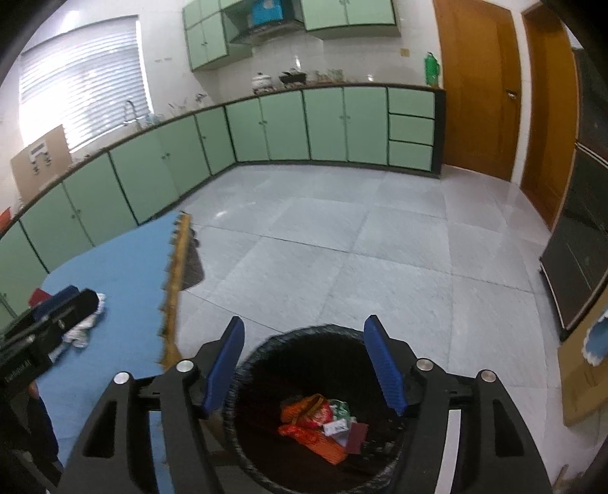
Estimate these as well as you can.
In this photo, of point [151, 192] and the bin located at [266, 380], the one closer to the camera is the bin located at [266, 380].
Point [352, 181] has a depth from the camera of 172 centimetres.
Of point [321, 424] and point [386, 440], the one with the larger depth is point [321, 424].
